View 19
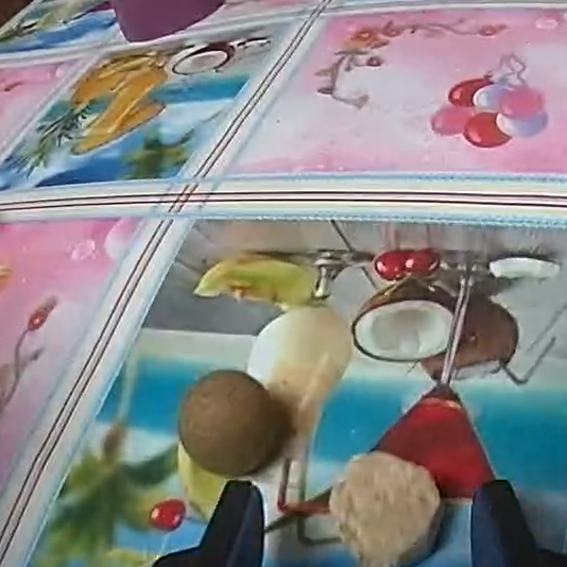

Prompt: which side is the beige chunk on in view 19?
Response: right

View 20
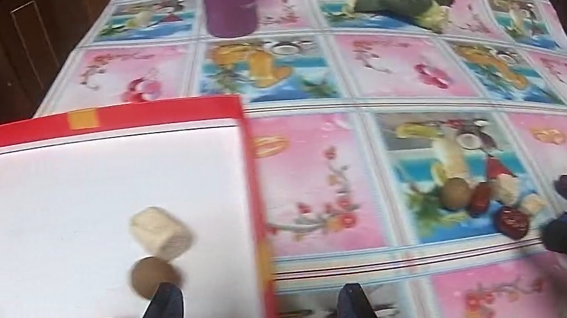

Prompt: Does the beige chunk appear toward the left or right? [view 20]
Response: left

